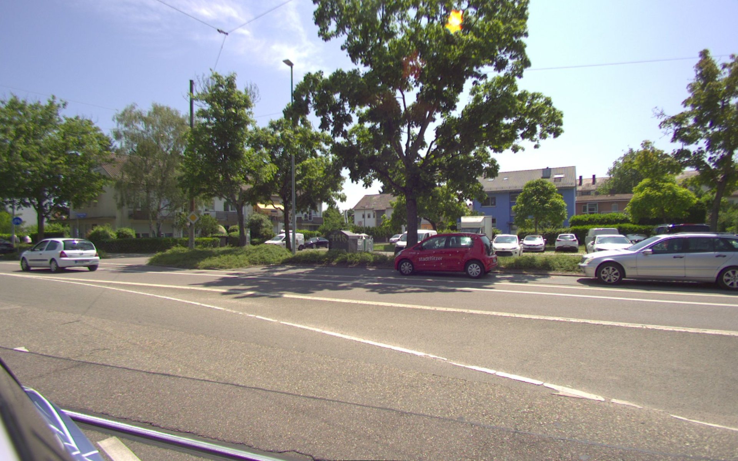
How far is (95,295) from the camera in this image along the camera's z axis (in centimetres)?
985

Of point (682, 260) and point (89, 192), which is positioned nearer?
point (682, 260)

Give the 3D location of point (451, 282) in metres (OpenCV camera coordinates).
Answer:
(2.88, 1.70, 12.54)

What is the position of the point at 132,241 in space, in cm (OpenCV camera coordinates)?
(-1991, 104, 3303)

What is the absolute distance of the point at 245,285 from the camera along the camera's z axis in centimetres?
1167

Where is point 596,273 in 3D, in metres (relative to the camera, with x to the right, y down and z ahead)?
(6.66, 1.22, 10.95)

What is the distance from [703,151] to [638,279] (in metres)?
5.03

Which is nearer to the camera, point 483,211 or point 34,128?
point 34,128

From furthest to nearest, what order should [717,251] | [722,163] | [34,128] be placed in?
[34,128]
[722,163]
[717,251]

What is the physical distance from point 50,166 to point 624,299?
3485 cm

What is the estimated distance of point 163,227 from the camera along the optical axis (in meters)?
41.0

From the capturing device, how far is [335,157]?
1608cm

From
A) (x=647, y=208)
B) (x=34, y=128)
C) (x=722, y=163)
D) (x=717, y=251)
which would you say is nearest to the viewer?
(x=717, y=251)

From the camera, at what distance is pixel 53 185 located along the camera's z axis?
28736 millimetres

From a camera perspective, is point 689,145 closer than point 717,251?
No

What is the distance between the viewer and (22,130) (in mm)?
27627

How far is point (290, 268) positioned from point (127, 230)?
27.9 meters

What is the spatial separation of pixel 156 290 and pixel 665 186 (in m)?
36.9

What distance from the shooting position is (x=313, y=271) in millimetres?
16996

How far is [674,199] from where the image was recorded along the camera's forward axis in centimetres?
3085

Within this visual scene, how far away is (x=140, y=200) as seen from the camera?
34.2m

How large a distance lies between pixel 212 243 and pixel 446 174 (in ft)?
93.2

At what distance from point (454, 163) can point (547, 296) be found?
1073cm
